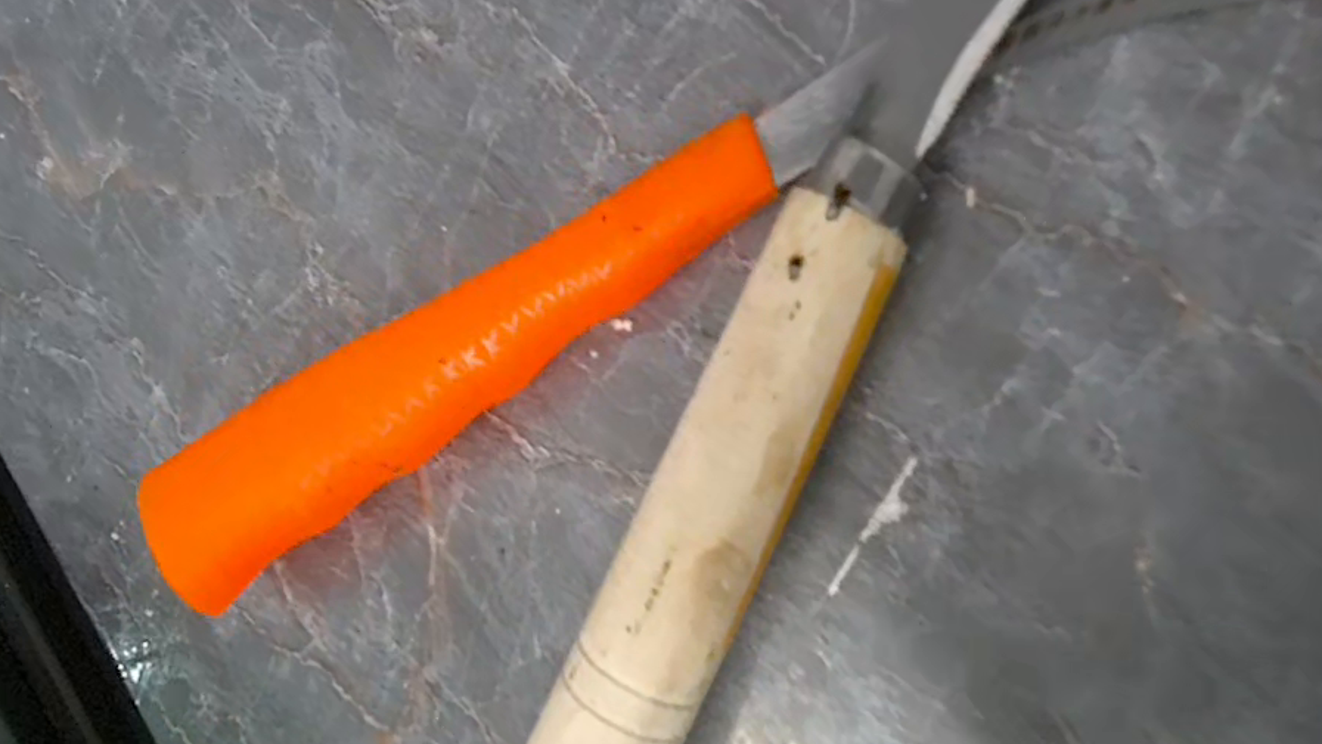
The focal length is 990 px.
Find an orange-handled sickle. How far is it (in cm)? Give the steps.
Location: (385, 400)
Opposite edges: (158, 562), (827, 72)
Size in the image = sqrt((827 - 158)**2 + (562 - 72)**2) = 829 px
True size ~ 15.7 cm
Depth = focal length * true size / size in the image = 990 * 15.7 / 829 = 18.7 cm
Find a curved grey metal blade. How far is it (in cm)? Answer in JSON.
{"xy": [955, 12], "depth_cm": 15.4}
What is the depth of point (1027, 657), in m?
0.154
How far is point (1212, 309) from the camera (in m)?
0.145
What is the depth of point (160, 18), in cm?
24.2
